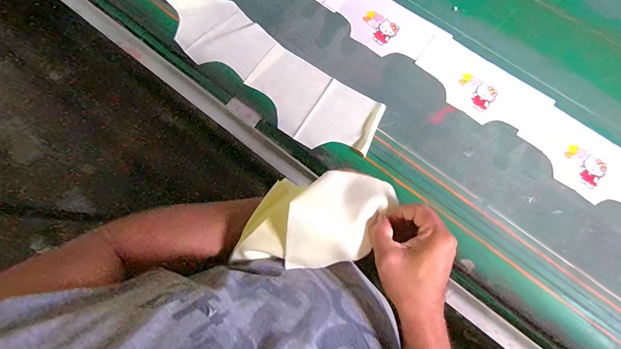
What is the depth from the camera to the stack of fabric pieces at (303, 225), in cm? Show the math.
Edge pixels: (229, 260), (394, 191)
True span parallel to the image plane ≈ 20.9 cm
Span in the image = √((394 − 229)² + (260 − 191)²) = 179 px
Focal length ≈ 320 px
Distance from the camera = focal length × true span / span in the image = 320 × 20.9 / 179 = 37.4 cm
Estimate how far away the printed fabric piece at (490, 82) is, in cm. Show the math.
Edge pixels: (433, 37), (550, 108)
True span parallel to the image plane ≈ 28.6 cm
Span in the image = √((550 − 433)² + (108 − 37)²) = 137 px
Distance from the camera = focal length × true span / span in the image = 320 × 28.6 / 137 = 66.8 cm
